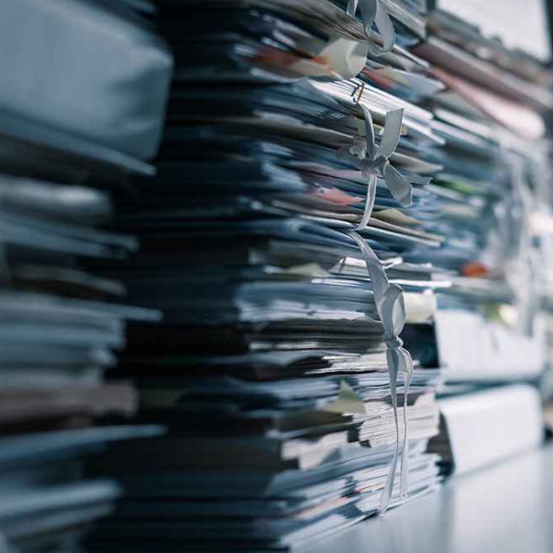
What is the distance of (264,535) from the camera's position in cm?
63

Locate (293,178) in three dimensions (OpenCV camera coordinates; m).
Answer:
(0.01, -0.08, 0.69)

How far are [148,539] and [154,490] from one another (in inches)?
1.4

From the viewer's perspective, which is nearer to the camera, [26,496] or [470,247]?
[26,496]

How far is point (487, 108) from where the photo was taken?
3.99 ft

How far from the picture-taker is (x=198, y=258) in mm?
659

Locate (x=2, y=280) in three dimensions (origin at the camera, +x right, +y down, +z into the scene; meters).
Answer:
(-0.15, 0.00, 0.49)

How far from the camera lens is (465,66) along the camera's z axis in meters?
1.17

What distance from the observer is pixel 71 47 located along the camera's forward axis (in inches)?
21.1

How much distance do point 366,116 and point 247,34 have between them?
0.14 metres

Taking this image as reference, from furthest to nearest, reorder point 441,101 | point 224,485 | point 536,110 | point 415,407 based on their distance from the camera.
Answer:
point 536,110, point 441,101, point 415,407, point 224,485

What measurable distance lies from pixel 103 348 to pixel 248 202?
18cm

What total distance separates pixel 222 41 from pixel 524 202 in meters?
0.79

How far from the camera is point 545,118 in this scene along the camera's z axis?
69.2 inches

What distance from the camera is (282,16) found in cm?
70

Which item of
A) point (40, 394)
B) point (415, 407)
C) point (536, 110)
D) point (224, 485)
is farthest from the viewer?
point (536, 110)

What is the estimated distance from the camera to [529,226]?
53.5 inches

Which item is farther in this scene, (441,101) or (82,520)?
(441,101)

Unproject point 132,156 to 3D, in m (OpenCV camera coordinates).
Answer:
(-0.10, -0.08, 0.61)

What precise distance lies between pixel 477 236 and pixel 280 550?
2.24 ft

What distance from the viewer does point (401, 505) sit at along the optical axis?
84 cm

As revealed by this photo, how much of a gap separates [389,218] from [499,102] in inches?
21.3

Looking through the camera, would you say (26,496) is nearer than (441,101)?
Yes
